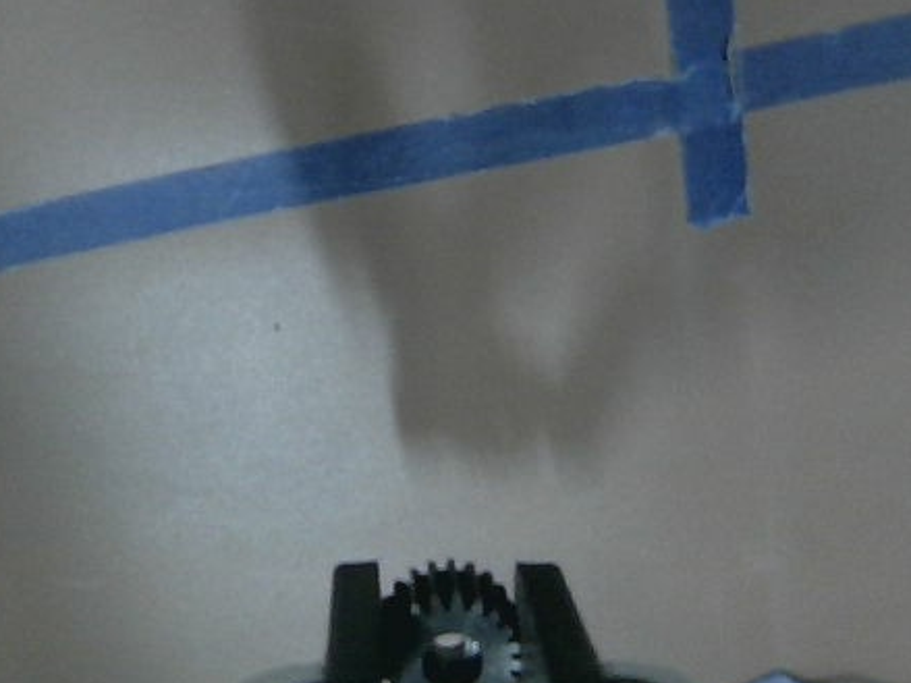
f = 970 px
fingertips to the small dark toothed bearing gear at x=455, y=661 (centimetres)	0.9
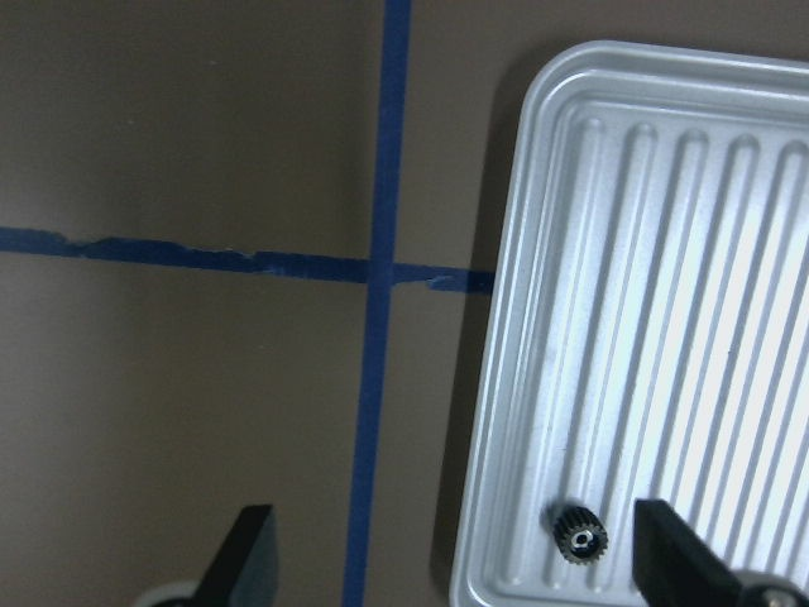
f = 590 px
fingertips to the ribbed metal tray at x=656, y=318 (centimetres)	13.5
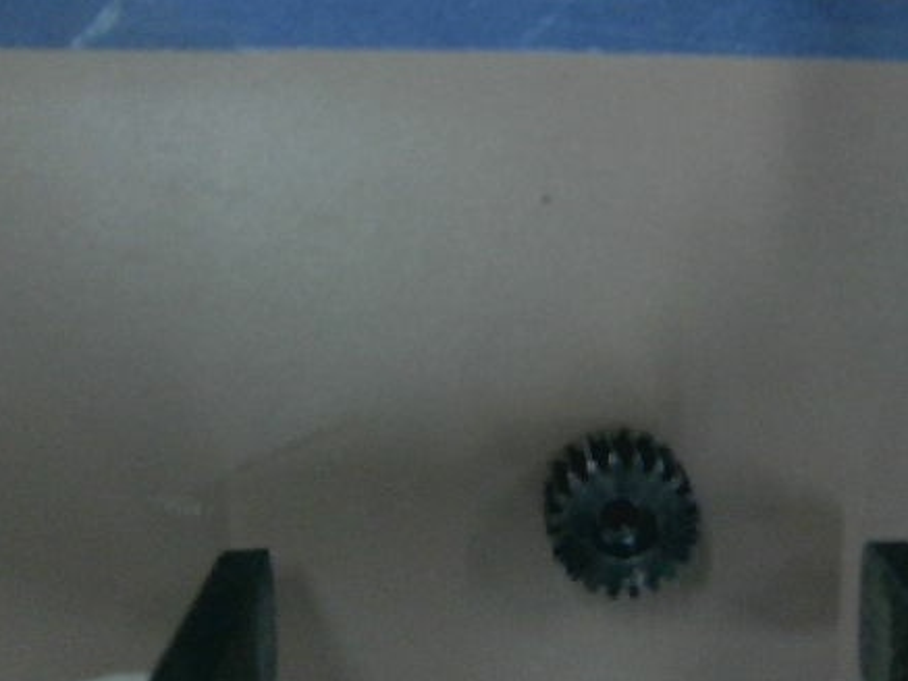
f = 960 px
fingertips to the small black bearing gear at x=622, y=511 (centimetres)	2.6
